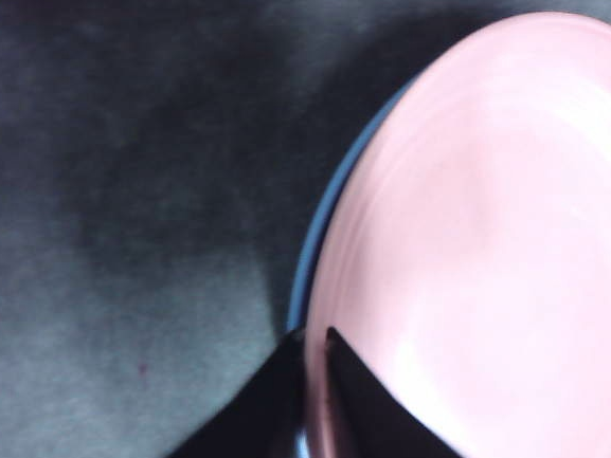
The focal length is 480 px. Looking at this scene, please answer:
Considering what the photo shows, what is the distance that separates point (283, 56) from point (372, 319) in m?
0.09

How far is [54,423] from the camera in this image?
5.46 inches

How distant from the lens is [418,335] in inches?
6.62

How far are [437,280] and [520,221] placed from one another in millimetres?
42

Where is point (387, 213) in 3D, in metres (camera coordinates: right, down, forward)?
(0.027, -0.005, 0.160)

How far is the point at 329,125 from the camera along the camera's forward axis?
157 millimetres

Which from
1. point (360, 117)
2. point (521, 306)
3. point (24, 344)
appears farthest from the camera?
point (521, 306)

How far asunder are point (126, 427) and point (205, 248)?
0.190ft

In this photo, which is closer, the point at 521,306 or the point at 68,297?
the point at 68,297

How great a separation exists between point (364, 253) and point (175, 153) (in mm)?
67

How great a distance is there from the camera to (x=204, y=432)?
0.257ft

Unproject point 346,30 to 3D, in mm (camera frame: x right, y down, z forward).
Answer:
(13, -65, 156)

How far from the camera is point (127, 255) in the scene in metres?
0.14

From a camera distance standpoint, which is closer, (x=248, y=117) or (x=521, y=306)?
(x=248, y=117)

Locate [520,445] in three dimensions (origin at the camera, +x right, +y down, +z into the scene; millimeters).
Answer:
(83, 84, 185)

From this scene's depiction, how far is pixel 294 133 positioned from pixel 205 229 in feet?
0.14

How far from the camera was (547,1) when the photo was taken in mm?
179

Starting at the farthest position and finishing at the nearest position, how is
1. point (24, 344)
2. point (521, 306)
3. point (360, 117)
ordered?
point (521, 306), point (360, 117), point (24, 344)

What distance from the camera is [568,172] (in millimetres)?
187

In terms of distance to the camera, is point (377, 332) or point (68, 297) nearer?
point (68, 297)

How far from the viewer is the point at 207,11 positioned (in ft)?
0.47

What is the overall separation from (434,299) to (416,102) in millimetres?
69

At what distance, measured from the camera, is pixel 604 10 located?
0.19m
